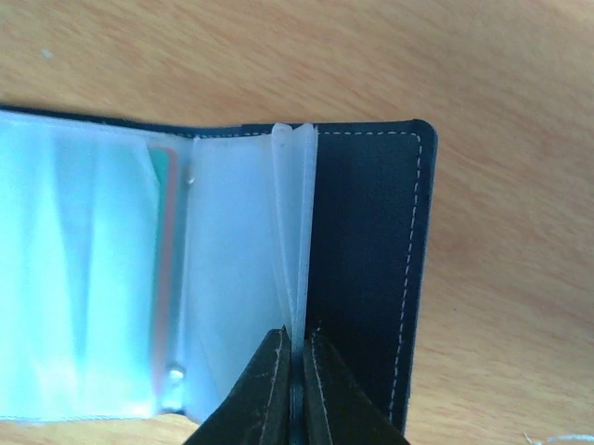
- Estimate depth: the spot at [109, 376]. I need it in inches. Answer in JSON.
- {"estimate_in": 4.9}
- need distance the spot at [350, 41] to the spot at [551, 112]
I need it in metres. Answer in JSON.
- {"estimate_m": 0.089}
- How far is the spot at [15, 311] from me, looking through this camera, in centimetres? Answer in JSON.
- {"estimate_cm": 11.7}
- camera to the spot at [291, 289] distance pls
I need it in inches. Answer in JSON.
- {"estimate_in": 3.9}
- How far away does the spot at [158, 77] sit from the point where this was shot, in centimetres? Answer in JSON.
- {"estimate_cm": 12.5}
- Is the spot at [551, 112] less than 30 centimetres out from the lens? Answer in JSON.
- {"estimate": true}
